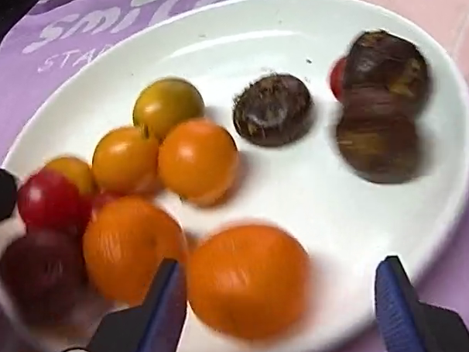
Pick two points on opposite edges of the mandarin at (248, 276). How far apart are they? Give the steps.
Physical size ≈ 4.1 cm
Edge pixels: (248, 223), (248, 340)
Size in the image = 340 - 223 = 117 px
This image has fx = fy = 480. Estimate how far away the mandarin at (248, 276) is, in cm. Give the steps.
Depth = focal length · physical size / size in the image = 480 · 4.1 / 117 = 16.8 cm
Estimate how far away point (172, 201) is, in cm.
23.4
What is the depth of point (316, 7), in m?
0.29
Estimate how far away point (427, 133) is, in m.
0.22
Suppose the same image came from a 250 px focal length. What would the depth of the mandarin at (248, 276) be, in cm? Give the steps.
Depth = focal length · physical size / size in the image = 250 · 4.1 / 117 = 8.8 cm
